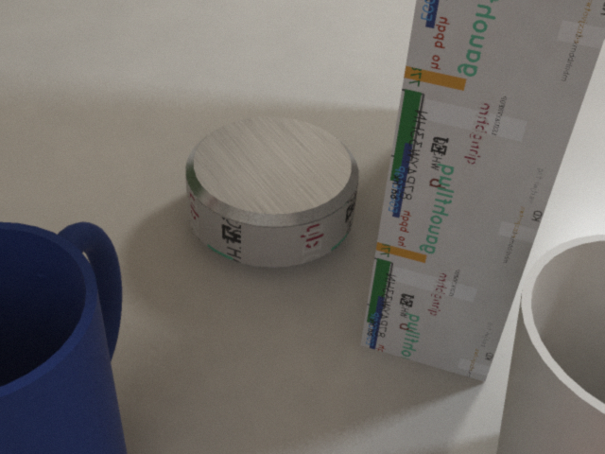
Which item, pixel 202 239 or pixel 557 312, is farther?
pixel 202 239

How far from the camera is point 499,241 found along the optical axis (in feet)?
0.93

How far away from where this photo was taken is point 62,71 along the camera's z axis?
0.50 metres

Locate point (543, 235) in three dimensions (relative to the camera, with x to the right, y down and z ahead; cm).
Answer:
(12.5, 0.4, 40.6)

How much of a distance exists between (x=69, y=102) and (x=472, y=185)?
289 mm

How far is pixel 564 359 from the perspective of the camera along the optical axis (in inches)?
11.62

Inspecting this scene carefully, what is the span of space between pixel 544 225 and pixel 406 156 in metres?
0.17

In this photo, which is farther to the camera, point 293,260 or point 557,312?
point 293,260

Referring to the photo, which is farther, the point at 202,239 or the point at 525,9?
the point at 202,239

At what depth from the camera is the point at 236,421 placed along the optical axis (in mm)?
314

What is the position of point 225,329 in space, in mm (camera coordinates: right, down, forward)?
(-34, 46, 348)

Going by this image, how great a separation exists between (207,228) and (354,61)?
20.6cm

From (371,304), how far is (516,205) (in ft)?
0.27

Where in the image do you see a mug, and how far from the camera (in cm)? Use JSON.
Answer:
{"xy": [39, 326], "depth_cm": 25.9}

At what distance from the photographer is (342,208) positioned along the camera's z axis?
14.51 inches

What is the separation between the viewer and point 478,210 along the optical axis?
0.909ft

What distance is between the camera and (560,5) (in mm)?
222

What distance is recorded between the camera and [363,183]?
1.408 feet
